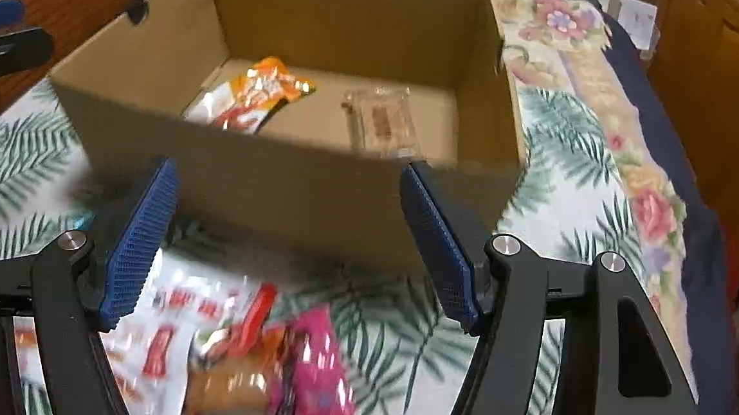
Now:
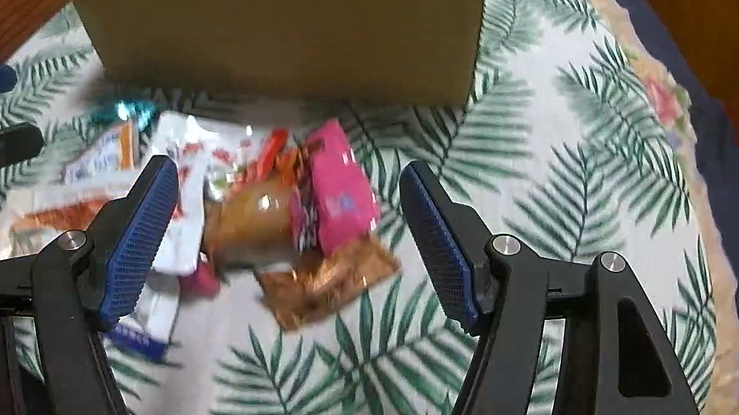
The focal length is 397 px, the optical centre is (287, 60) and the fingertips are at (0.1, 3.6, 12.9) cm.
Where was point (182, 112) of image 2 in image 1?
[171, 245]
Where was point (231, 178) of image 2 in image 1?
[217, 336]
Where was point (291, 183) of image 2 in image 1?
[274, 362]
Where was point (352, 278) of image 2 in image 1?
out of view
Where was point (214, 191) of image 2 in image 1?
[199, 347]
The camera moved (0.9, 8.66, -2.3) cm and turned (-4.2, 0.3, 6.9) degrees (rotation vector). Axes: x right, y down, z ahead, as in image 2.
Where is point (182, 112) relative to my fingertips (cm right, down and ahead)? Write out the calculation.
Same point in image 1: (171, 245)
Lens distortion: too large to triangulate
Depth by eye ≈ 30.4 cm
Right of the camera ≈ -8.3 cm
Down from the camera ≈ 4.1 cm
From the fingertips = (right, down, depth) - fingertips = (-8.3, 4.1, 30.4) - (0.1, 3.6, 12.9) = (-8.4, 0.5, 17.5) cm
Between the fingers? no
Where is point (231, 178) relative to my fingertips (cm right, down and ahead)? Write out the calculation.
Same point in image 1: (217, 336)
Lens distortion: too large to triangulate
Depth by eye ≈ 22.5 cm
Right of the camera ≈ -3.3 cm
Down from the camera ≈ 7.0 cm
From the fingertips = (right, down, depth) - fingertips = (-3.3, 7.0, 22.5) - (0.1, 3.6, 12.9) = (-3.4, 3.4, 9.6) cm
Between the fingers? no
